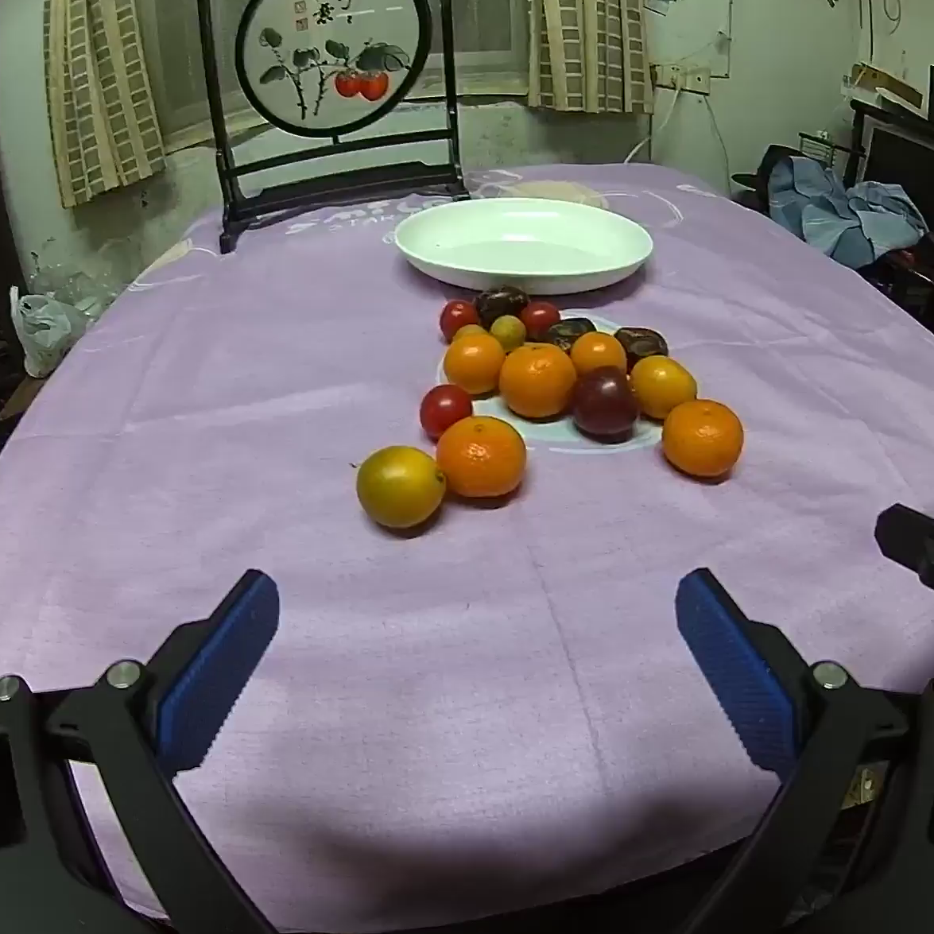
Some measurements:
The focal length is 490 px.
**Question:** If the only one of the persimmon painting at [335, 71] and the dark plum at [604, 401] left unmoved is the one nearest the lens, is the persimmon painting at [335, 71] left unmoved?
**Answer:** no

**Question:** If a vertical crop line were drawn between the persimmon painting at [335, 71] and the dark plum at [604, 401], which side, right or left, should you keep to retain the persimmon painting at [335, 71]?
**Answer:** left

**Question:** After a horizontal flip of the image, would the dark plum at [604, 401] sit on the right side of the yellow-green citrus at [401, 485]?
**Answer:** no

